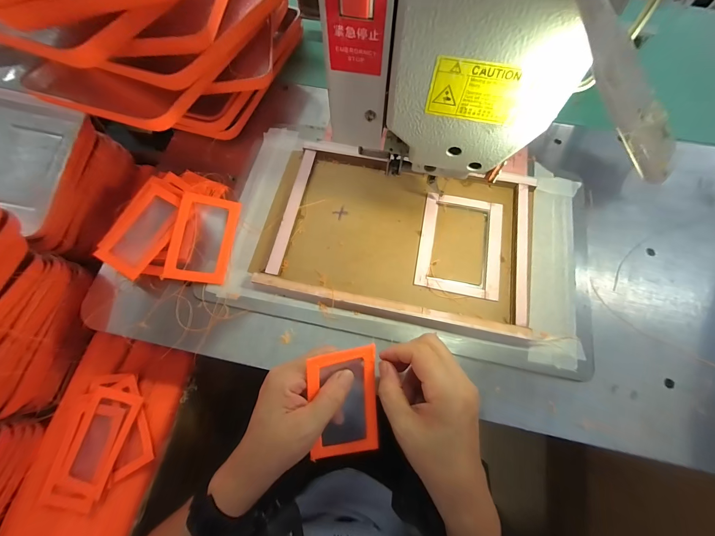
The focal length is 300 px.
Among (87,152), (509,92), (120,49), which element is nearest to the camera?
(509,92)

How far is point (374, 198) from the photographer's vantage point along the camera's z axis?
0.381m

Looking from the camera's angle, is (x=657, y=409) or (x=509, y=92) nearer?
(x=509, y=92)

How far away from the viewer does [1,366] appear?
0.994 ft

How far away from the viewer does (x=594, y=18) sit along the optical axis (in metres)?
0.136

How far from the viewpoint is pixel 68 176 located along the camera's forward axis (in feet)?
1.192

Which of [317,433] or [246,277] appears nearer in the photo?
[317,433]

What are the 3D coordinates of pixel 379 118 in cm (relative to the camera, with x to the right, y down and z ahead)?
(1.7, -11.7, 23.6)

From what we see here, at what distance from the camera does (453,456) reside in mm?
226

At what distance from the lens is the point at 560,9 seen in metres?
0.148

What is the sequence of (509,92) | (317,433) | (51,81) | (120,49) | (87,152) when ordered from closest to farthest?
(509,92) → (317,433) → (120,49) → (51,81) → (87,152)

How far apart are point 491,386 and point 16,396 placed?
1.638 feet

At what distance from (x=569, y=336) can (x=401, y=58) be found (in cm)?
30.7

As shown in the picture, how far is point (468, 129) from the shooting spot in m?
0.217

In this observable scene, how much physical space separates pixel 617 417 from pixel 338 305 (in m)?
0.290

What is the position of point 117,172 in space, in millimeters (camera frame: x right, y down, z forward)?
(-343, -137, 431)

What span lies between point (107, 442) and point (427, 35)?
492 mm

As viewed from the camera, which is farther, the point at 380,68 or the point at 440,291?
the point at 440,291

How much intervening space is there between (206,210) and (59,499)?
0.353 meters

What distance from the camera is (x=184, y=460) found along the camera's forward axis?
0.355 m

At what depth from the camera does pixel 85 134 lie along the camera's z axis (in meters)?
0.378

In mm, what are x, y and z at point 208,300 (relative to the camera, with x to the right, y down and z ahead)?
(-165, 36, 335)

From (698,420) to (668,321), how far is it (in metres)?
0.096
